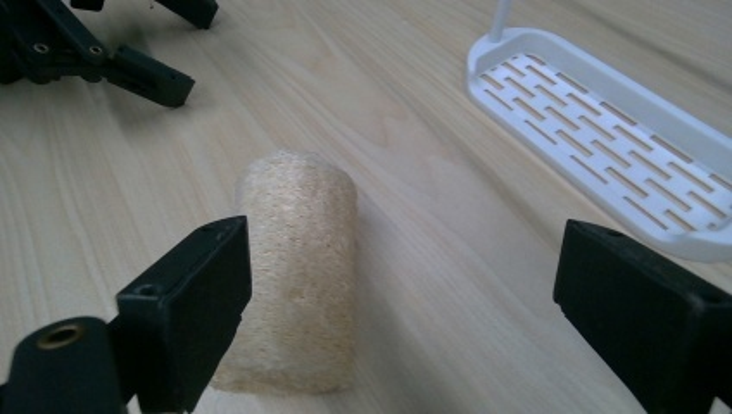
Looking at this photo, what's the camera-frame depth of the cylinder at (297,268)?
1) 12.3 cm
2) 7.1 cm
1

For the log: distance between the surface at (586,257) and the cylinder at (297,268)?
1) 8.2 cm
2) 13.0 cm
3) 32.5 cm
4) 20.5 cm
1

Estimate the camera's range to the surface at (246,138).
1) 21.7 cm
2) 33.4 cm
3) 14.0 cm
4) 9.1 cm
1

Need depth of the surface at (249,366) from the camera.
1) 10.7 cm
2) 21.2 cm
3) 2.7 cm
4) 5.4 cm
1

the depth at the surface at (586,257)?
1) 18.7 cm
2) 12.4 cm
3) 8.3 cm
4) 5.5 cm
3

